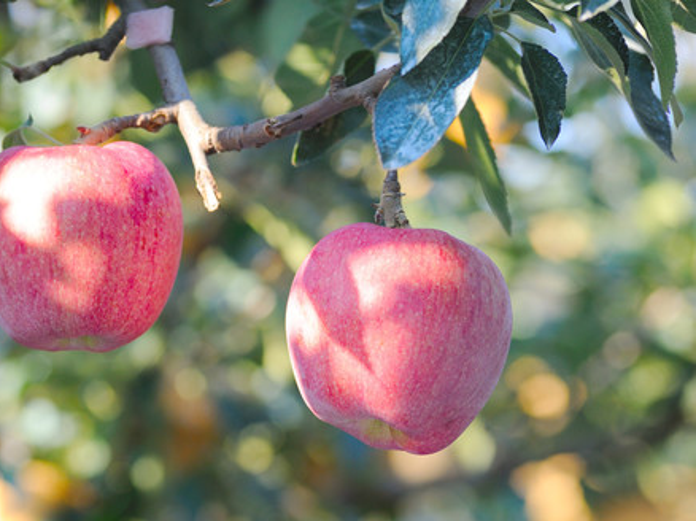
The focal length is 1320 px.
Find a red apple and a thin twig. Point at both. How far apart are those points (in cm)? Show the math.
Red apple: pixel (398, 334), depth ~ 47.6 cm
Thin twig: pixel (259, 126), depth ~ 47.7 cm
Offset in the image plane ~ 9.0 cm
Depth offset = 47.7 - 47.6 = 0.1 cm
Total distance = sqrt(offset in the image plane**2 + depth offset**2) = sqrt(9.0**2 + 0.1**2) = 9.0 cm
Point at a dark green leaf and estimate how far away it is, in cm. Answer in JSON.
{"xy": [429, 94], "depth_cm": 44.2}
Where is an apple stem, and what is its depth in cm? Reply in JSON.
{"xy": [391, 204], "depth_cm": 51.5}
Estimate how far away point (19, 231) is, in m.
0.492
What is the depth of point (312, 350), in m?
0.496
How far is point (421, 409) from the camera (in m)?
0.485
